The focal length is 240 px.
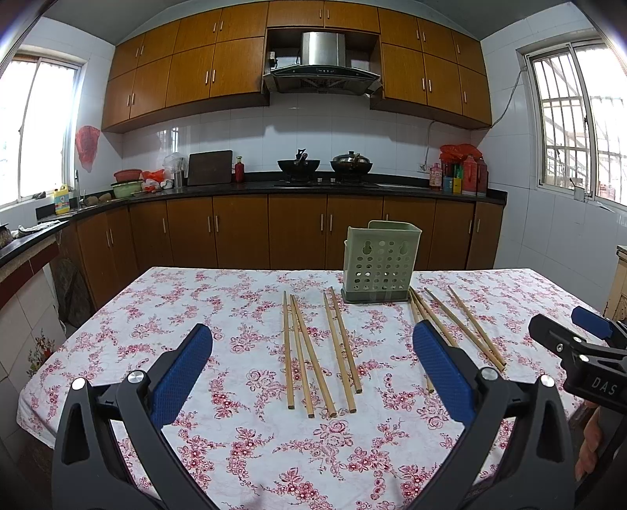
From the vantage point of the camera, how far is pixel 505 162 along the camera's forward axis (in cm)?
147.4

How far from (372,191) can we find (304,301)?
1.259 m

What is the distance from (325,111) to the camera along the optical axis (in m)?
1.837

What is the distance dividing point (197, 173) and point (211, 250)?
80.1cm

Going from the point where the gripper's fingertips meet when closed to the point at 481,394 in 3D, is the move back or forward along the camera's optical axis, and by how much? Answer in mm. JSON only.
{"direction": "back", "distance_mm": 73}

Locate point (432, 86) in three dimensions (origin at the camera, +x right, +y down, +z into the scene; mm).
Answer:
(974, -1370, 1434)

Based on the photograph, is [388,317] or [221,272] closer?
[388,317]

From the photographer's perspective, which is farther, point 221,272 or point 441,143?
point 441,143

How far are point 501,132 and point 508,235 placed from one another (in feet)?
3.034

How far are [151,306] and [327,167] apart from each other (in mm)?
1877

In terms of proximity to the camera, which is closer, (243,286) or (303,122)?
(243,286)

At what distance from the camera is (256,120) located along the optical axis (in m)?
1.833

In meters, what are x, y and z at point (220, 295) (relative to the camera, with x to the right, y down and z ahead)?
(-0.183, 0.079, 0.449)

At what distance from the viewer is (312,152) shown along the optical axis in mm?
1947

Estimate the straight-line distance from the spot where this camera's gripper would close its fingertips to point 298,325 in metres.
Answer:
0.257

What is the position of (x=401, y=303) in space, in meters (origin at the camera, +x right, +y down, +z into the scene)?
(0.172, 0.094, 0.440)

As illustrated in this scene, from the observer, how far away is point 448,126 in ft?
6.148

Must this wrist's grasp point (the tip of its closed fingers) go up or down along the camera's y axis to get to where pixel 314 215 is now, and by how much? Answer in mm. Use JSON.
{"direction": "up", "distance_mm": 291}

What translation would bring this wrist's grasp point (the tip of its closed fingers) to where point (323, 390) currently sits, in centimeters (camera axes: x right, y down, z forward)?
(1.3, 12.0, 11.5)

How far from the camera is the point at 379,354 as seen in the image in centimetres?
30.6

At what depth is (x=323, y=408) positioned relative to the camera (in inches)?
8.78

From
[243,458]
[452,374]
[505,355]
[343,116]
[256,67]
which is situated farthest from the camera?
[343,116]

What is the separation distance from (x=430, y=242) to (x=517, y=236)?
816 millimetres

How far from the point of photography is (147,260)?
159.7 centimetres

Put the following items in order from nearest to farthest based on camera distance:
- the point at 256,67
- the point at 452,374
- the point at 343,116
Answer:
the point at 452,374
the point at 256,67
the point at 343,116

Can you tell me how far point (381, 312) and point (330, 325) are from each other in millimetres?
103

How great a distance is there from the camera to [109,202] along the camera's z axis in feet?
4.356
